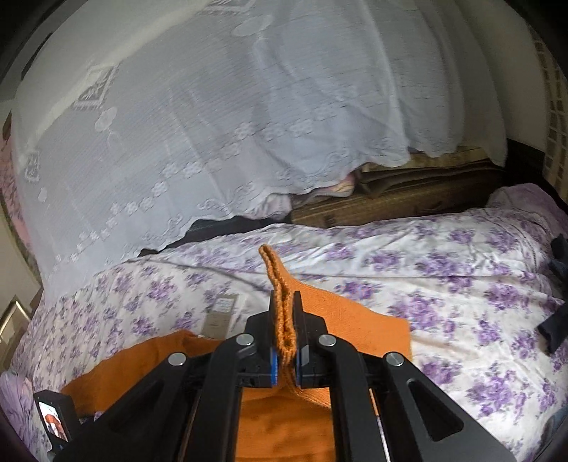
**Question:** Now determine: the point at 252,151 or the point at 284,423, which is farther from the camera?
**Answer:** the point at 252,151

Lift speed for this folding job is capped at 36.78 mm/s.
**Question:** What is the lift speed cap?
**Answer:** The lift speed is capped at 36.78 mm/s.

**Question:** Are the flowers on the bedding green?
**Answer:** No, the flowers printed on the bedding are purple.

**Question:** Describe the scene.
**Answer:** A black gripper holds up part of an orange garment over a surface covered in a floral sheet. Behind it, a sheer white cloth with lace-like trim is draped over a large pile. A small device with a screen is partly visible at the lower left.

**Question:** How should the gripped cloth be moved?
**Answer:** Gently, without snagging or stretching it.

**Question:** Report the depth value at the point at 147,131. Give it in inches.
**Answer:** 16.5 inches

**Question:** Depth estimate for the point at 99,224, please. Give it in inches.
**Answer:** 20.4 inches

